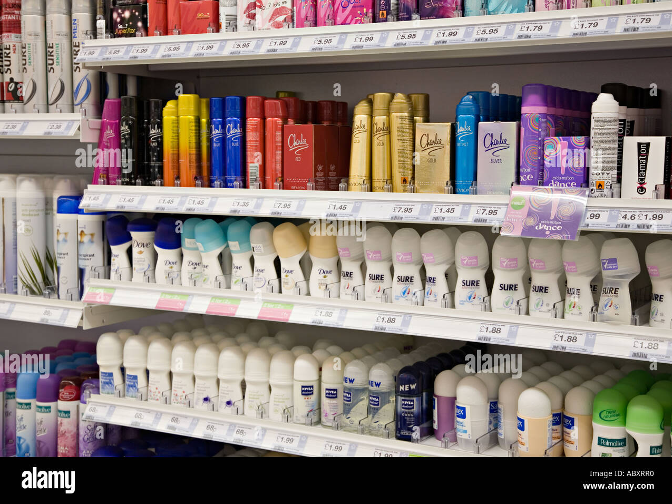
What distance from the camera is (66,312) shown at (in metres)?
2.29

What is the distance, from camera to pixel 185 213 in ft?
6.87

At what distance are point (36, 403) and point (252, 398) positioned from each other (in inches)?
31.2

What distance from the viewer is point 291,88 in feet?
8.04

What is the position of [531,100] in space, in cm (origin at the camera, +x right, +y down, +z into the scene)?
(45, -35, 166)

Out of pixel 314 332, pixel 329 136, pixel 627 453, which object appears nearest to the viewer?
pixel 627 453

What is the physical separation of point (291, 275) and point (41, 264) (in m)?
0.93

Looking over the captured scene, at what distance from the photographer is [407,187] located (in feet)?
6.08

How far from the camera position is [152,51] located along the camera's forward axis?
2.07 m

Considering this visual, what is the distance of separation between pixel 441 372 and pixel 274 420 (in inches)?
19.7

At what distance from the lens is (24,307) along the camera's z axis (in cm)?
236

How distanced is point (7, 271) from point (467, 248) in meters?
1.56

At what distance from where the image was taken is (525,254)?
1790 mm

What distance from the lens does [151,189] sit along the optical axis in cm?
213

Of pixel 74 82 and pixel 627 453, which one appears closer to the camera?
pixel 627 453

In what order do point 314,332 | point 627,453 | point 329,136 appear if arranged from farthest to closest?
1. point 314,332
2. point 329,136
3. point 627,453

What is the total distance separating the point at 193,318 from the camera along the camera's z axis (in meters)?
2.50

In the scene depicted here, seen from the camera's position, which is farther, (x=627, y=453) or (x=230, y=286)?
(x=230, y=286)

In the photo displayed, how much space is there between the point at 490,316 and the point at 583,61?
2.68ft

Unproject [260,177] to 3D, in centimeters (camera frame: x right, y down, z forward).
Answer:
(-22, -21, 205)

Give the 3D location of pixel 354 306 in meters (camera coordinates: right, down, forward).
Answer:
(0.05, 0.14, 1.91)

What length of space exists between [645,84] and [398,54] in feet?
2.22

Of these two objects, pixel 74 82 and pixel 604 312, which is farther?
pixel 74 82
